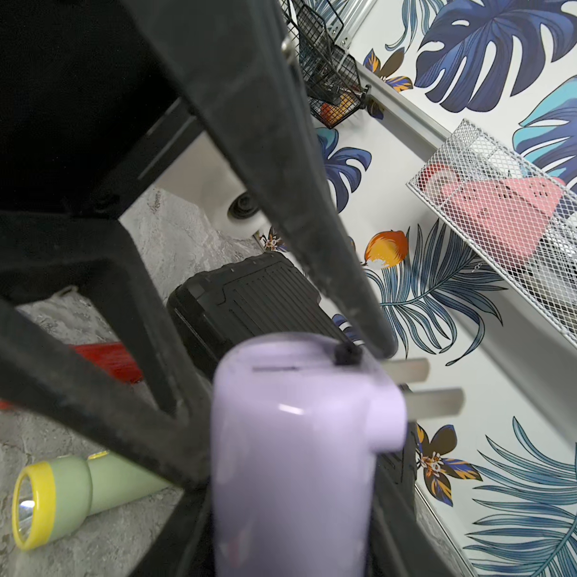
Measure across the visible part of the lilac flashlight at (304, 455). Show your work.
Actual size ≈ 3.5 cm
Edges: (211, 455), (377, 455)
Apparent size = 377 − 211 = 166 px
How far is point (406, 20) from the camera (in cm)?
62.8
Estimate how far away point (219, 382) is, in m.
0.07
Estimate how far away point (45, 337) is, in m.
0.07
